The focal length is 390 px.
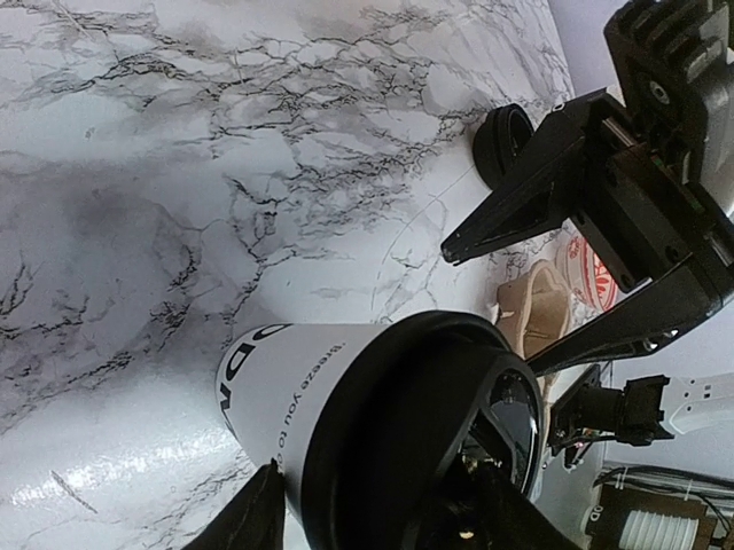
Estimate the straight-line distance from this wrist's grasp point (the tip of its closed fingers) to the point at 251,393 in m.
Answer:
0.061

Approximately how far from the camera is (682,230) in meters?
0.107

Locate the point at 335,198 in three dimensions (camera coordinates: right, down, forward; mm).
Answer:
(-22, -48, 219)

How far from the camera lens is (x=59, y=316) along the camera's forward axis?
12.3cm

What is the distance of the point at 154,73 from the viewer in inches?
5.78

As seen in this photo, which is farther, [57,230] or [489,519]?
[57,230]

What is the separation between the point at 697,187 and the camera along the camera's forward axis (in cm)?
10.7

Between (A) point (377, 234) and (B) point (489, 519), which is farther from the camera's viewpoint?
(A) point (377, 234)

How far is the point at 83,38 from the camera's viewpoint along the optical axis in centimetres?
12.0

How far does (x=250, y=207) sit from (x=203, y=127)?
4.7 centimetres

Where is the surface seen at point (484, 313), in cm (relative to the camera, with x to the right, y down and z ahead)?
(9.3, 2.6, 31.7)

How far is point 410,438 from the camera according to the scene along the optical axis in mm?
84

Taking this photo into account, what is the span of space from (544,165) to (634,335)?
0.241 ft

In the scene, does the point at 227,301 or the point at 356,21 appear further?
the point at 356,21

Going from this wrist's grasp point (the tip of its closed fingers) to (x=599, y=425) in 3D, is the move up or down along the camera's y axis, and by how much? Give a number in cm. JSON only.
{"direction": "down", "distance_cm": 13.9}

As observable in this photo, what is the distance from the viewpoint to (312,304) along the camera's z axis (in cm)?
20.7

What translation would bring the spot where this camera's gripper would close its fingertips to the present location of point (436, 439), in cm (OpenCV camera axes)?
(1.3, -1.8, -1.1)

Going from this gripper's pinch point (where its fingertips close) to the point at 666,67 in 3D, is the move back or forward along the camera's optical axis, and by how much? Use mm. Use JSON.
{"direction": "back", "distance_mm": 30}

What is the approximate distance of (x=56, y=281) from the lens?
123 mm

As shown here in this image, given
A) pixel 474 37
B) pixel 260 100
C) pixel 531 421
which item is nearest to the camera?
pixel 531 421

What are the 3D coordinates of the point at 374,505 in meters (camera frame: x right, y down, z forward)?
(0.000, 0.052, 0.080)

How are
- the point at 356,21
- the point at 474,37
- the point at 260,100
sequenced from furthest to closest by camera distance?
the point at 474,37, the point at 356,21, the point at 260,100

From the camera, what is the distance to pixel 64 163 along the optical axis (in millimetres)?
123

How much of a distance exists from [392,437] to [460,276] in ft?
0.731

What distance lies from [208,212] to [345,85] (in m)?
0.123

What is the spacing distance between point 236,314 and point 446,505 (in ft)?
0.433

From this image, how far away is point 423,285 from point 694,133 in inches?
8.03
